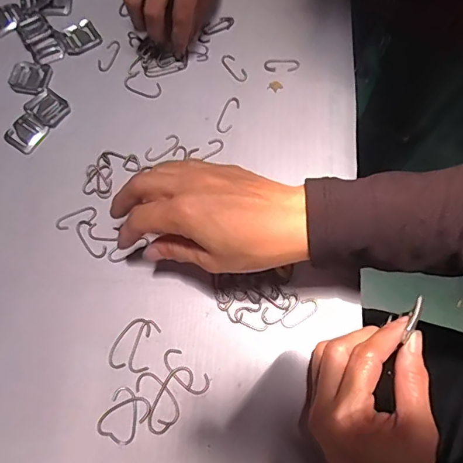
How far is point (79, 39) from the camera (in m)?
0.41
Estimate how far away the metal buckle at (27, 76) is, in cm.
40.3
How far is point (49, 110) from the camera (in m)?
0.39
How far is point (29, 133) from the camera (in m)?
0.39
